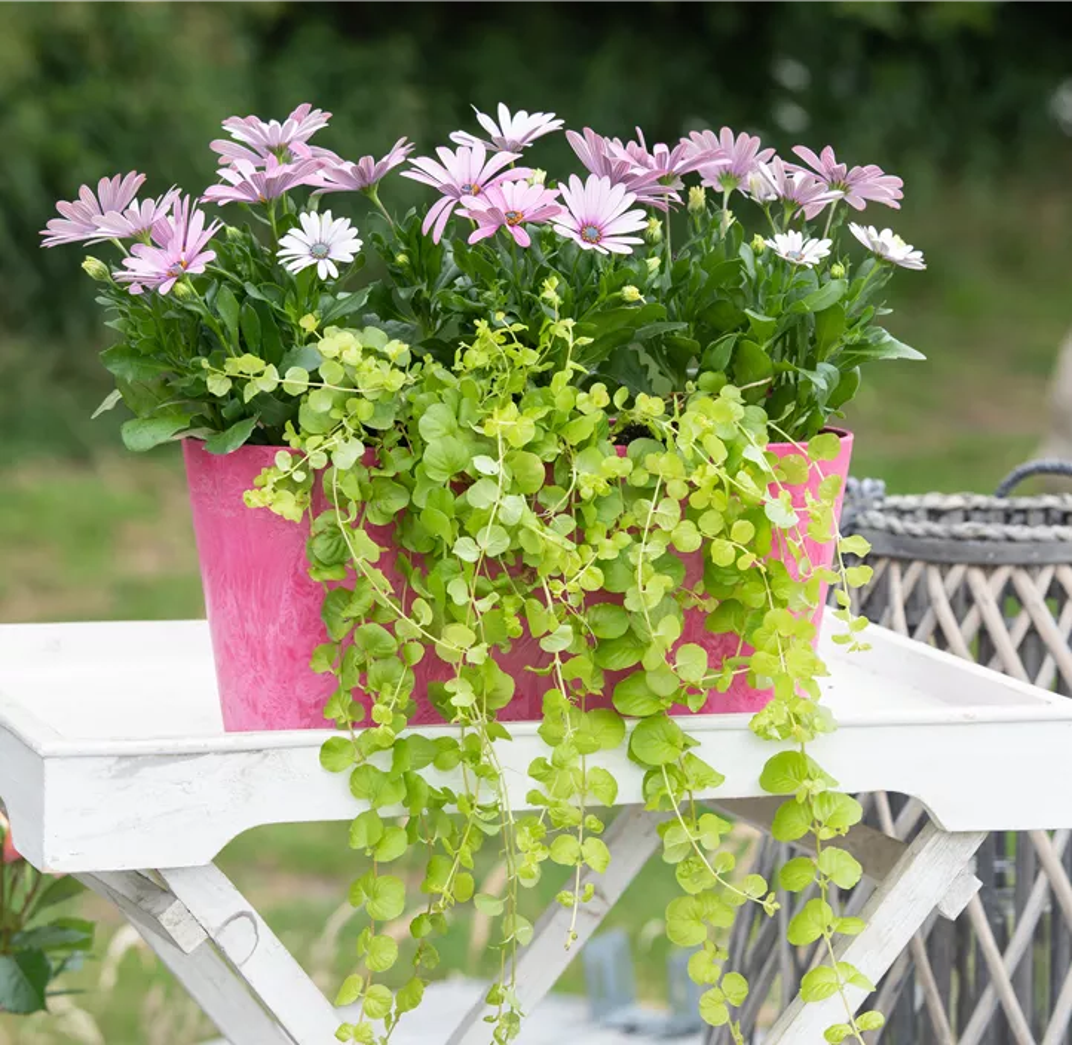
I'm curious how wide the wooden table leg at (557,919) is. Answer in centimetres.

About 3.3 cm, judging by the image.

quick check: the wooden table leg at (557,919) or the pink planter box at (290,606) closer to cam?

Closer: the pink planter box

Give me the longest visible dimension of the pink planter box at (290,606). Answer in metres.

I'd say 0.342 m.

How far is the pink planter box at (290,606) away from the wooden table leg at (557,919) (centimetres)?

Around 45.3 cm.

